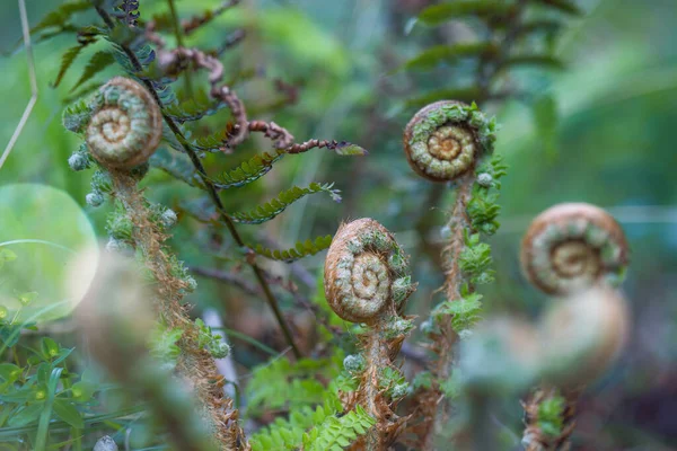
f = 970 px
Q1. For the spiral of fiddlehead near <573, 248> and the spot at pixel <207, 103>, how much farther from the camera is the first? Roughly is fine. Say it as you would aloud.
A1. fifty-seven millimetres

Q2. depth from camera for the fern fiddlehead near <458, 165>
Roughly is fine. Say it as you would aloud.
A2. three hundred fifty-seven millimetres

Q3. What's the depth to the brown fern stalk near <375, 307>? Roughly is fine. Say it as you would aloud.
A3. three hundred thirty-four millimetres

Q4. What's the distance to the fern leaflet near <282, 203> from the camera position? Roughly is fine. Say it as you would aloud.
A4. three hundred fifty-one millimetres

